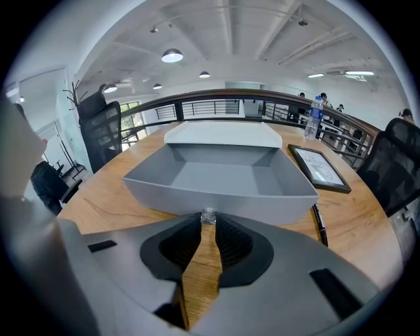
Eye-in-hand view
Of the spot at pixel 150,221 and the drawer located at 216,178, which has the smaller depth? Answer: I'd say the spot at pixel 150,221.
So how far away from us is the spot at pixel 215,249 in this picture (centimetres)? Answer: 10.3 centimetres, roughly.
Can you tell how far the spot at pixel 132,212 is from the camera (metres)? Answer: Roughly 0.143 metres from the viewpoint.
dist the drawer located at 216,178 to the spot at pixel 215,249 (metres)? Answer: It comes to 0.117 metres.
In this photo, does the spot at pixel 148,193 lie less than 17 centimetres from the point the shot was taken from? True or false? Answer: true
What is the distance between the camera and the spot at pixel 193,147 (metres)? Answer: The camera is 0.224 metres from the spot at pixel 193,147.
